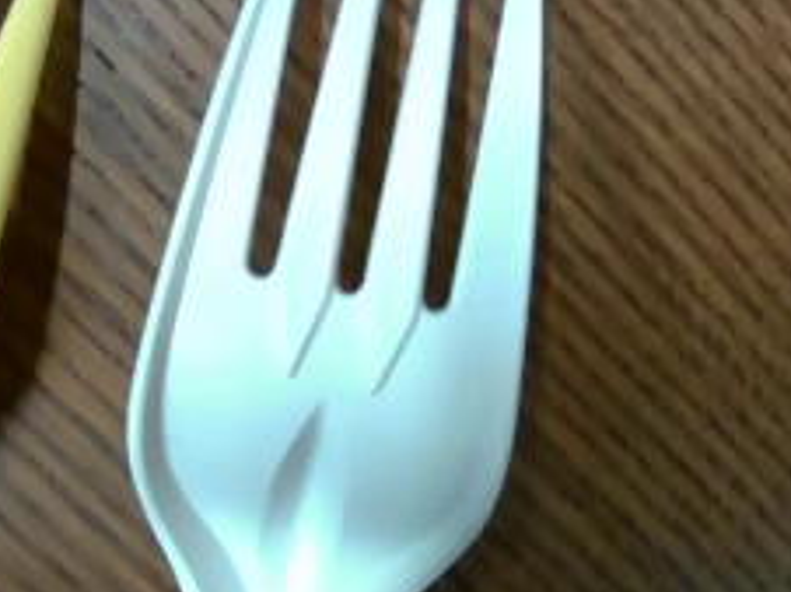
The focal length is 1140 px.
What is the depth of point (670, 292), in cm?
9.8
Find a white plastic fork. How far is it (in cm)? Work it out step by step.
Position in the image: (323, 397)
Edges: (132, 448), (479, 530)
Apparent size = √((479 − 132)² + (530 − 448)²) = 357 px
Real size ≈ 3.0 cm
Depth = focal length × real size / apparent size = 1140 × 3.0 / 357 = 9.6 cm
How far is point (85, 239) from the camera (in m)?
0.097
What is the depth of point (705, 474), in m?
0.103
